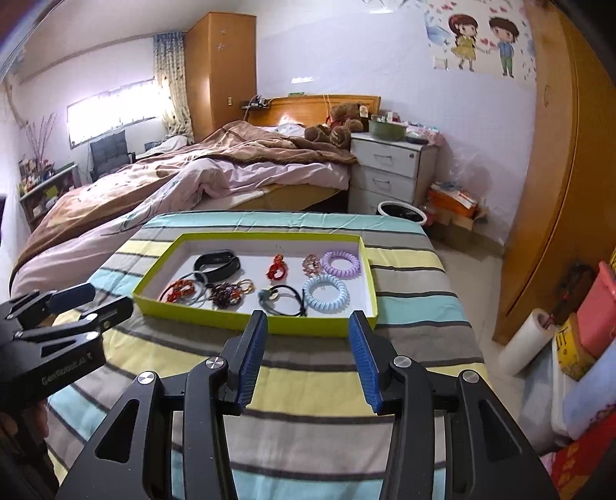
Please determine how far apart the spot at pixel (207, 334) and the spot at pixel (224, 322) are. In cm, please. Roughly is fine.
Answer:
3 cm.
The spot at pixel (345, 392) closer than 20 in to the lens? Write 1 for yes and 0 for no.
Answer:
1
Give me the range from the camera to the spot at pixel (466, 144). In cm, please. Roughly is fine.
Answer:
109 cm.
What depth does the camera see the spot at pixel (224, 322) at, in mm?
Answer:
227 mm.
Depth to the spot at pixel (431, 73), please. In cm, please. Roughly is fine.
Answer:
101 cm.
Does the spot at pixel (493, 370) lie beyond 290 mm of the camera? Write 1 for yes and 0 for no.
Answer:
1
